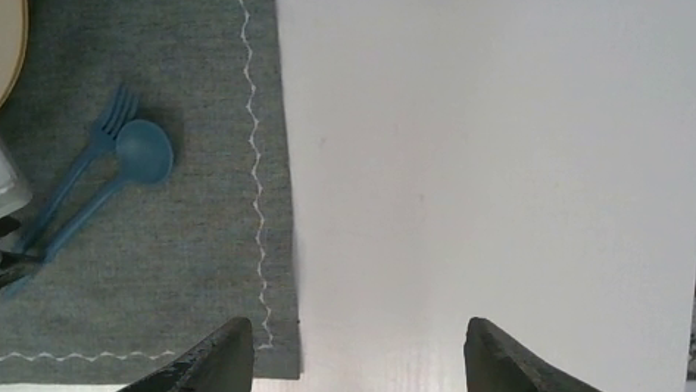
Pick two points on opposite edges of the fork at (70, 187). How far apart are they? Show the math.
True span ≈ 12.8 cm
Edges: (33, 247), (131, 93)
Span in the image = √((131 − 33)² + (247 − 93)²) = 183 px
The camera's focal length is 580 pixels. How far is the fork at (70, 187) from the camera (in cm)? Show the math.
Depth = focal length × true span / span in the image = 580 × 12.8 / 183 = 40.6 cm
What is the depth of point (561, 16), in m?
0.35
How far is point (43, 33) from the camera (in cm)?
36.7
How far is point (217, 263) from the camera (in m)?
0.39
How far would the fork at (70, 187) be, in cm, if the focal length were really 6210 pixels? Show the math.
Depth = focal length × true span / span in the image = 6210 × 12.8 / 183 = 434.4 cm
